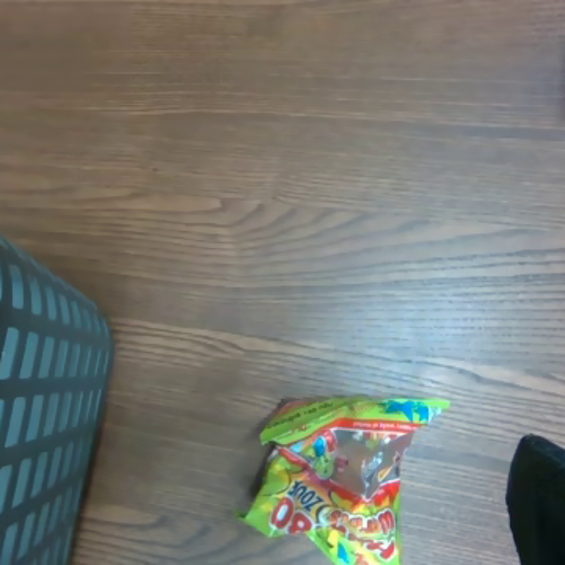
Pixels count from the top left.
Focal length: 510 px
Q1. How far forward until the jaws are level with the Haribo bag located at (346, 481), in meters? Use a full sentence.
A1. Along the tool axis, the Haribo bag located at (346, 481) sits beyond the tool tip by 0.208 m.

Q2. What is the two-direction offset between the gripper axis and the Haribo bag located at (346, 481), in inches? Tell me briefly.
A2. Move the gripper 3.3 in right and 9.0 in down.

